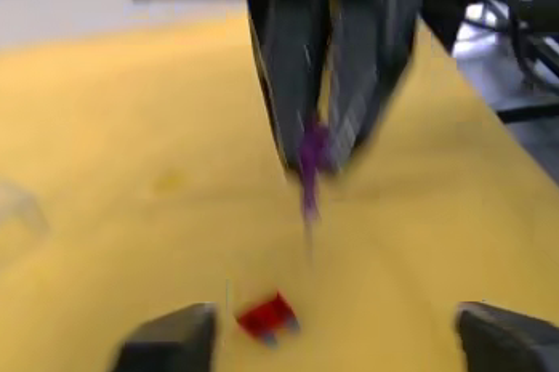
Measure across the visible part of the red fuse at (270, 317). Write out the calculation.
True size ≈ 1.9 cm
Opposite edges: (247, 333), (289, 306)
Size in pixels = √((289 − 247)² + (333 − 306)²) = 50 px
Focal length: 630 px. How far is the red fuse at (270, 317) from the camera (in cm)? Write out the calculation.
Depth = focal length × true size / size in pixels = 630 × 1.9 / 50 = 23.9 cm
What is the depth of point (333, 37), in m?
0.126
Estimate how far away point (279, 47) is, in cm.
12.6
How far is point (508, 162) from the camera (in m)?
0.290
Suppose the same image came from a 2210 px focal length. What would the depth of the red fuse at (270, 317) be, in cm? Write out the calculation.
Depth = focal length × true size / size in pixels = 2210 × 1.9 / 50 = 84.0 cm
